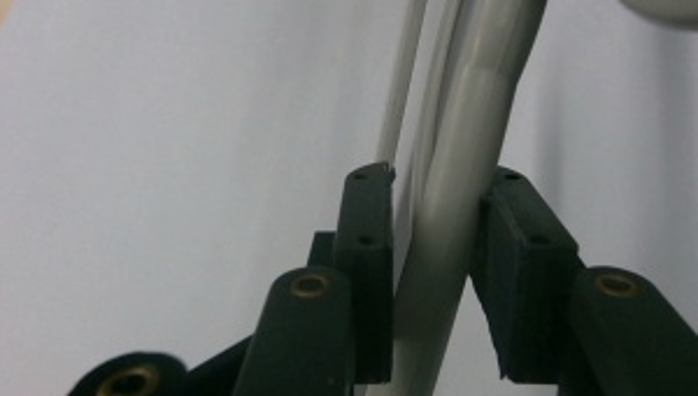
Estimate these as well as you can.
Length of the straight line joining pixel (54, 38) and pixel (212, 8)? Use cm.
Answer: approx. 13.6 cm
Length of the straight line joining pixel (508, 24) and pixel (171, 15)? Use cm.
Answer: approx. 26.7 cm
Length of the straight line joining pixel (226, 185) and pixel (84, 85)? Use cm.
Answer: approx. 14.3 cm
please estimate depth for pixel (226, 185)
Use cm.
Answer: approx. 23.9 cm
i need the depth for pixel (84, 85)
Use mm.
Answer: approx. 316 mm
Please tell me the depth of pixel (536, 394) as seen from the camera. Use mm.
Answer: approx. 155 mm
